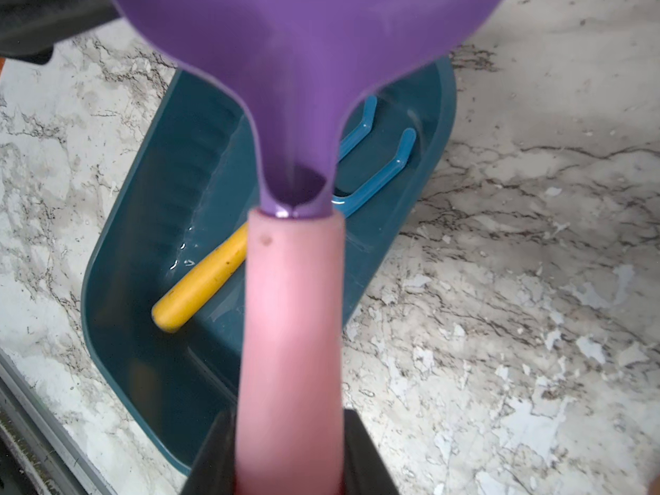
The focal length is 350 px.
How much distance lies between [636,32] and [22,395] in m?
0.541

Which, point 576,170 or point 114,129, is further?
point 114,129

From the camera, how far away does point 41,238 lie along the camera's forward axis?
335mm

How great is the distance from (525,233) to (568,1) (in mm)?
118

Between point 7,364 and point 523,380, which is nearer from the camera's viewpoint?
point 523,380

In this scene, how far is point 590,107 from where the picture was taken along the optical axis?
19.9cm

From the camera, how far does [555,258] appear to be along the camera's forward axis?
0.199m

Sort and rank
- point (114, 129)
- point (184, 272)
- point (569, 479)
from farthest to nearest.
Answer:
point (114, 129), point (184, 272), point (569, 479)

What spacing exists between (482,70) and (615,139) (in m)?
0.072

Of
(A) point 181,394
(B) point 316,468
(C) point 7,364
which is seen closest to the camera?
(B) point 316,468

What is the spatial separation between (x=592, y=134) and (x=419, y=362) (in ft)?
0.460

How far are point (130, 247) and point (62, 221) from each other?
0.536 ft

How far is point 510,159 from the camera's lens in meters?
0.208

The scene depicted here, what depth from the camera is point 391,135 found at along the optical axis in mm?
227

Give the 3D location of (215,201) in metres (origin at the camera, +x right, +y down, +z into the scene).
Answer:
(-0.089, -0.033, 0.260)

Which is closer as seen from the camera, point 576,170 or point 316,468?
point 316,468

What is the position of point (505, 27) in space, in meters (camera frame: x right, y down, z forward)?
(0.097, -0.117, 0.214)

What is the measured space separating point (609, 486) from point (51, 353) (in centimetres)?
41.9

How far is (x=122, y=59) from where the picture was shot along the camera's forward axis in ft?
1.032

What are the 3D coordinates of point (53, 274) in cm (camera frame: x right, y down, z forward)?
(-28.2, 2.6, 32.4)

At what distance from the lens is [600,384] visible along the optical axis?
190mm

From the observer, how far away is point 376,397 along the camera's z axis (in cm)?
22.0

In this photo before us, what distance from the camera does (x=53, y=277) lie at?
0.323m
